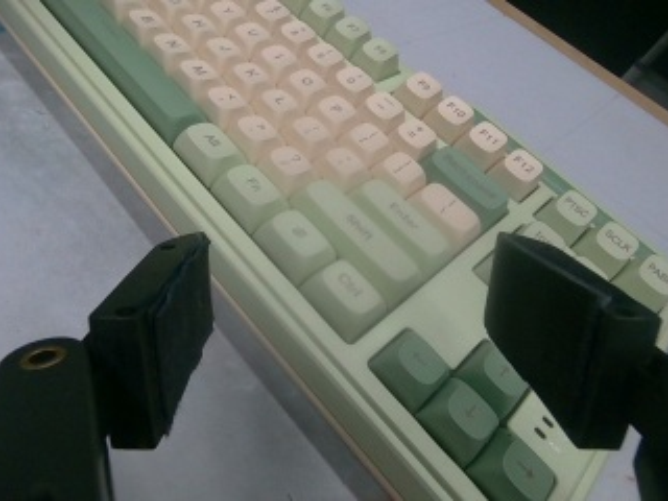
Prompt: Estimate how far from the lens the point at [117, 168] is.
Response: About 0.171 meters from the camera.

Prompt: Estimate how far from the lens the point at [1, 132] is.
Response: About 0.165 meters from the camera.

Prompt: Estimate how far from the lens the point at [535, 128] is.
Response: About 0.299 meters from the camera.

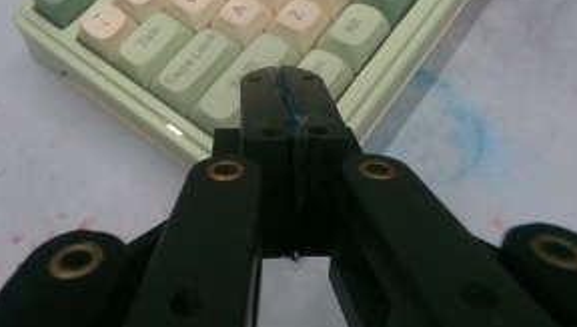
Prompt: Estimate how far from the lens the point at [171, 57] is.
Response: About 0.151 meters from the camera.

Prompt: Estimate how far from the lens the point at [169, 87] is.
Response: About 0.142 meters from the camera.

Prompt: Estimate how far from the lens the point at [207, 169] is.
Response: About 0.078 meters from the camera.

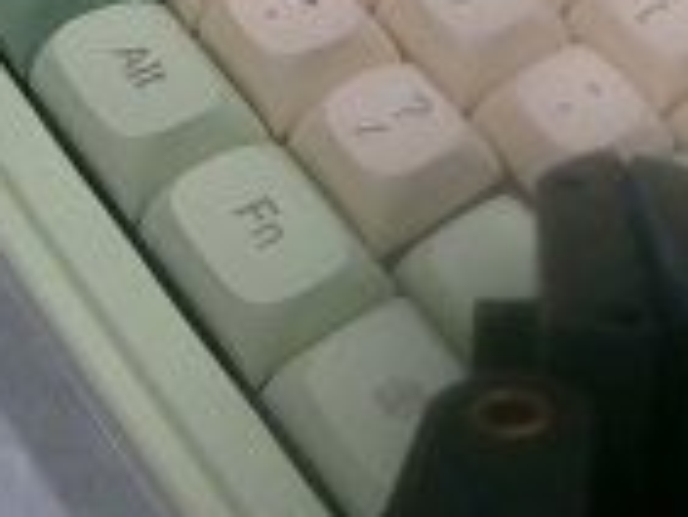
Prompt: Estimate how far from the lens the point at [153, 31] is.
Response: About 0.122 meters from the camera.

Prompt: Estimate how far from the lens the point at [90, 217] is.
Response: About 0.119 meters from the camera.

Prompt: Estimate how far from the lens the point at [490, 197] is.
Response: About 0.114 meters from the camera.

